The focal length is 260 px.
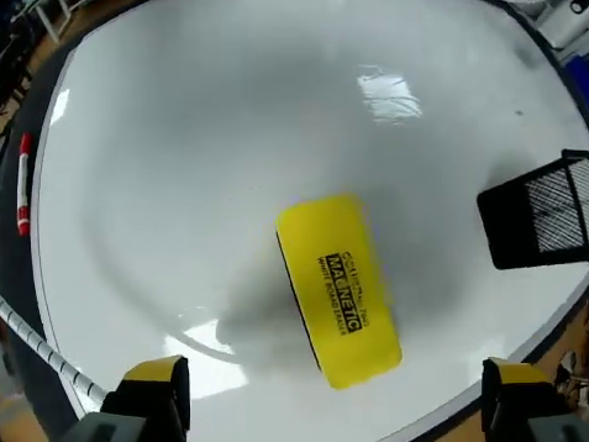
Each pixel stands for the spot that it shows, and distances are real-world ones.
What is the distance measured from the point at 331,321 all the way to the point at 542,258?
0.161 metres

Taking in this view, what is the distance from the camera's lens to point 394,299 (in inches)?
6.40

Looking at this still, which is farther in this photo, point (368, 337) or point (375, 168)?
point (375, 168)

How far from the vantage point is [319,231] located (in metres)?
0.144

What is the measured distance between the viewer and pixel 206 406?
14.1cm

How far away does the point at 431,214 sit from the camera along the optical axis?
17.7cm

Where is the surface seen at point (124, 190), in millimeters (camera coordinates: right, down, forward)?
(-135, -27, 172)

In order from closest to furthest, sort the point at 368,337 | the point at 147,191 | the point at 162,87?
1. the point at 368,337
2. the point at 147,191
3. the point at 162,87

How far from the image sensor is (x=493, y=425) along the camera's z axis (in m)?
0.047

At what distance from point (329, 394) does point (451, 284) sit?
0.122 m

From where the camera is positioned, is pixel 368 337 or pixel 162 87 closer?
pixel 368 337

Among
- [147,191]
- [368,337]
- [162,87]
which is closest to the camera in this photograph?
[368,337]

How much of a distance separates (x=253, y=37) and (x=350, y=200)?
19.8 centimetres

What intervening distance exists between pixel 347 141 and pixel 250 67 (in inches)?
4.42

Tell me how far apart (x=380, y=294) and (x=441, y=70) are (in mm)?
245

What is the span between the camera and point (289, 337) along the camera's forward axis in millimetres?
155

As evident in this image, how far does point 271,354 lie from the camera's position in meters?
0.152

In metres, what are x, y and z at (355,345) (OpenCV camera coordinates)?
(0.032, 0.069, 0.130)

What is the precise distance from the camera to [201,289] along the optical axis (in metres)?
0.159

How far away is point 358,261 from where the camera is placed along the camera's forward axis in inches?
5.55

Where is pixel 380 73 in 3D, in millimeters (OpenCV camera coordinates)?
(73, -140, 205)

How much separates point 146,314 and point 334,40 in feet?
0.937

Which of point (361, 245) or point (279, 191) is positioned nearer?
point (361, 245)
